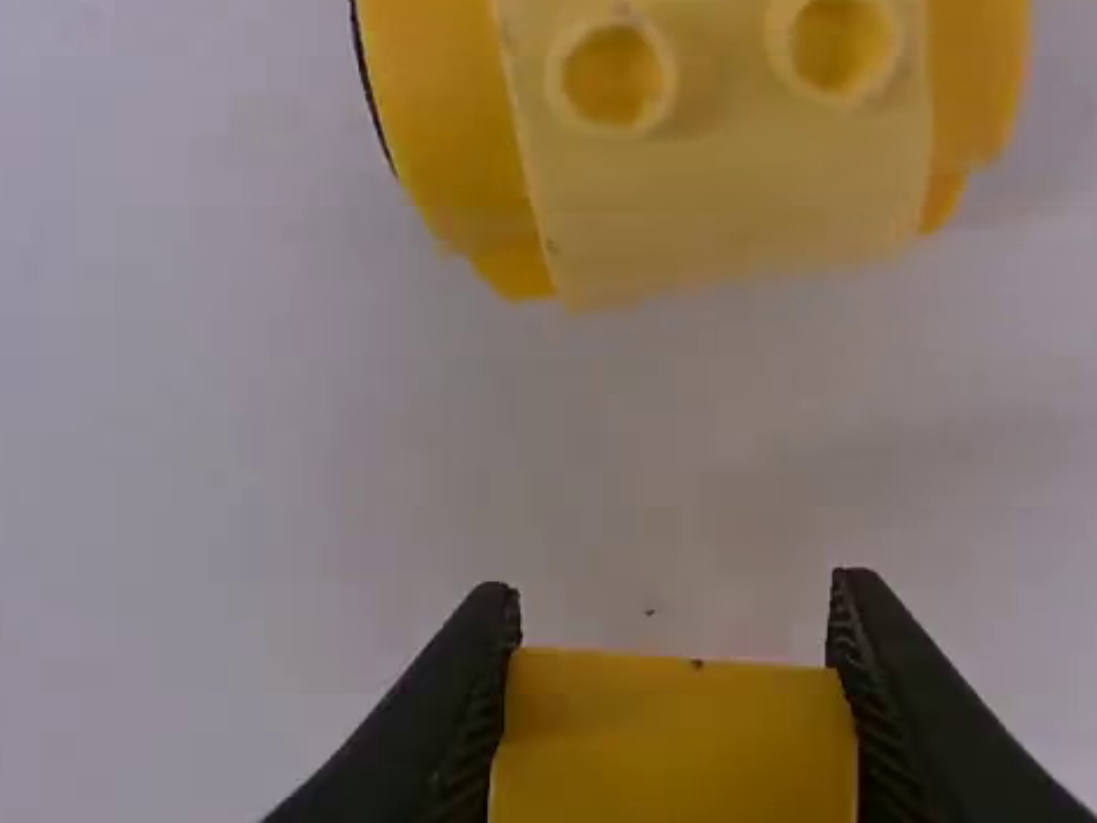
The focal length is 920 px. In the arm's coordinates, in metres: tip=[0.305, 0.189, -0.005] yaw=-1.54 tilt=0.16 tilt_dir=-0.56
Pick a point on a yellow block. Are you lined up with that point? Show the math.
Yellow block: at (673, 756)
Where the gripper would land: (687, 629)
Gap right in the picture: about -0.002 m
Gap up in the picture: about -0.003 m
Picture right, in the arm's axes = (cos(yaw), sin(yaw)) = (cos(-1.54), sin(-1.54)) = (0.031, -1.000)
Picture up, in the arm's axes = (-sin(yaw), cos(yaw)) = (1.000, 0.031)
Move = gap right * picture right + gap up * picture up = -0.002 * (0.031, -1.000) + (-0.003) * (1.000, 0.031) = (-0.003, 0.002) m
Target = tip + move = (0.305, 0.189) + (-0.003, 0.002) = (0.302, 0.191) m
Length of the move = sqrt((-0.003)^2 + 0.002^2) = 0.004 m
Lined up (within 0.02 m)? 0.004 < 0.02, so yes
